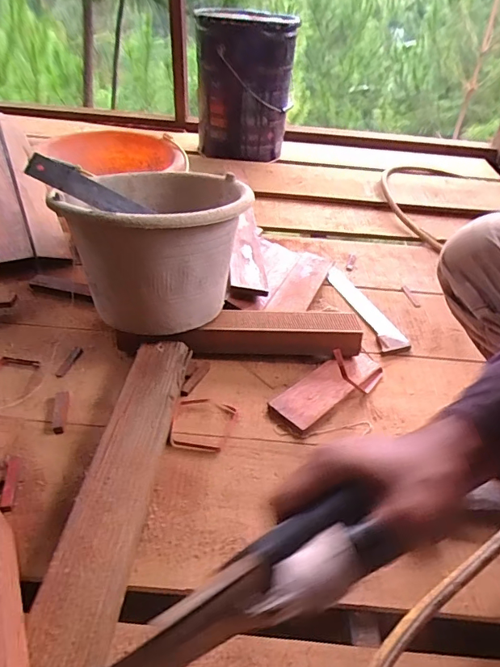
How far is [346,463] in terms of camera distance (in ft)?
0.857

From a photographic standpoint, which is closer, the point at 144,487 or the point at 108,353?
the point at 144,487

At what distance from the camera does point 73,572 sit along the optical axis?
422 mm

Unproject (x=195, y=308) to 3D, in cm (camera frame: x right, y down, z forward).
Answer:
(-7.9, -3.6, 66.1)

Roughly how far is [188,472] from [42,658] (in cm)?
23.0

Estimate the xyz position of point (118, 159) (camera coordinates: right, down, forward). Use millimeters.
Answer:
(-286, -377, 988)

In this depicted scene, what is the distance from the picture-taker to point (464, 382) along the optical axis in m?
0.727

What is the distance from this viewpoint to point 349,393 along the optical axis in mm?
671

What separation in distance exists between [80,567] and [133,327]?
1.044 ft

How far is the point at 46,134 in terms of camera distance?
5.254 ft

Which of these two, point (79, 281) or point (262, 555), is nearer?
point (262, 555)

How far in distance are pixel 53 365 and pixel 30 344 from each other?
70 mm

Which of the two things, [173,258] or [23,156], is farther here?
[23,156]

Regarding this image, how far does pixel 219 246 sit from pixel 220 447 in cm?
26.8

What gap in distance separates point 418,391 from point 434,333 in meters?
0.161

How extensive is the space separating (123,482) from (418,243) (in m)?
0.890

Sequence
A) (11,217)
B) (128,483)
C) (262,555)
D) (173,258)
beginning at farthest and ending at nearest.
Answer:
(11,217), (173,258), (128,483), (262,555)

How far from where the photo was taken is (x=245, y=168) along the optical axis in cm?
132.8

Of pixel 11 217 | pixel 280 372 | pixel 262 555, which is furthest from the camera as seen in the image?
pixel 11 217

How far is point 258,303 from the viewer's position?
0.784m

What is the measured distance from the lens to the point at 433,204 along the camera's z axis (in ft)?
4.119

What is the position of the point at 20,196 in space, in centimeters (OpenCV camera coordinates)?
(-53.7, -32.0, 106.4)

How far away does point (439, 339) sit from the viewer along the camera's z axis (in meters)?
0.804
